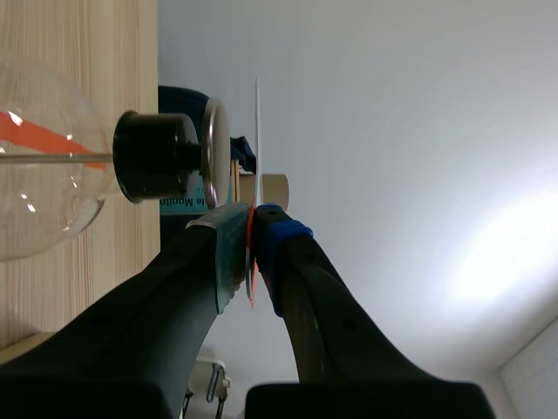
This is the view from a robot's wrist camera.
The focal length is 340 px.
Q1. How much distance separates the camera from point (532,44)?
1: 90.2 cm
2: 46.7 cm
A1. 1

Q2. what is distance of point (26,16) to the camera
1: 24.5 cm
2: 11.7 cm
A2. 1

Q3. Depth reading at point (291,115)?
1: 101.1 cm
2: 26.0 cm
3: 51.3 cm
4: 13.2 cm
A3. 1

